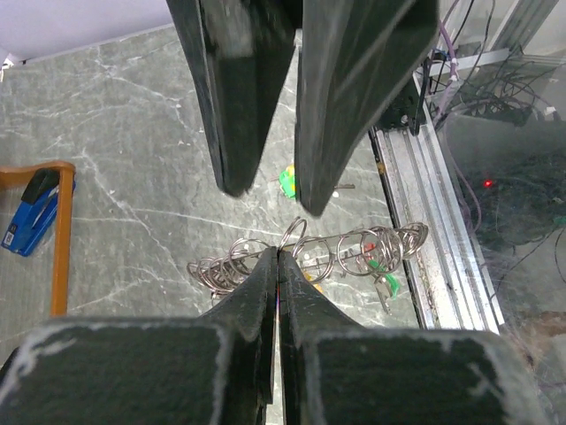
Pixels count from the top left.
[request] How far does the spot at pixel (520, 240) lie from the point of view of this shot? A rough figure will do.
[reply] The spot at pixel (520, 240) sits about 48 cm away.
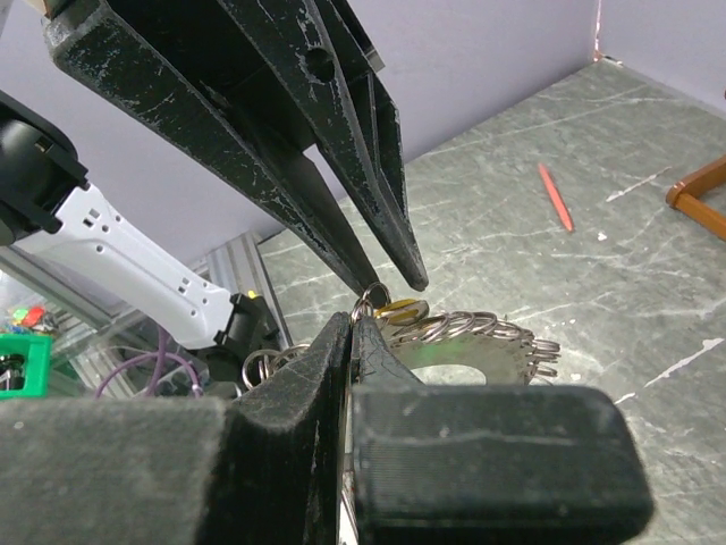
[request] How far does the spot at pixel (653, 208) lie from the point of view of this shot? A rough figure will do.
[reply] The spot at pixel (653, 208) sits about 59 cm away.
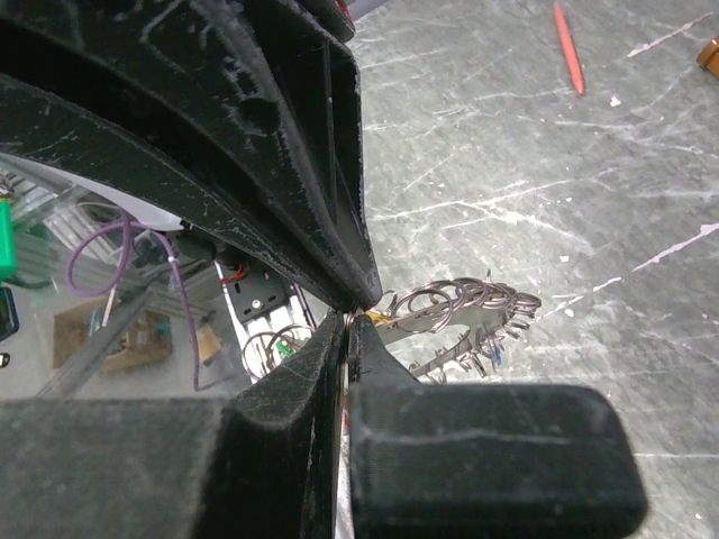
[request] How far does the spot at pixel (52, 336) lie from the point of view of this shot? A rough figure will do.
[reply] The spot at pixel (52, 336) sits about 69 cm away.
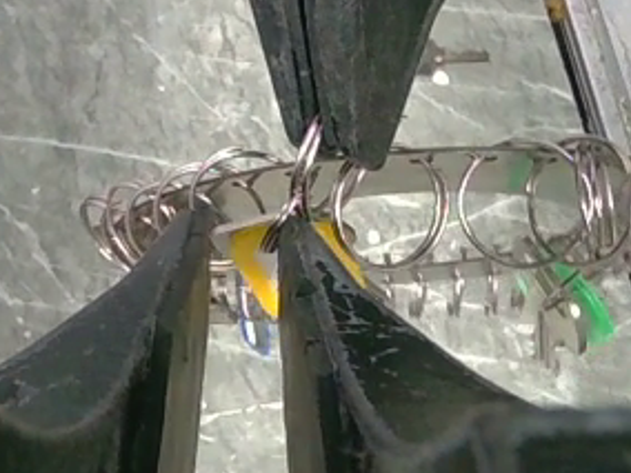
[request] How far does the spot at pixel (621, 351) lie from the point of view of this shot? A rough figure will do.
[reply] The spot at pixel (621, 351) sits about 50 cm away.
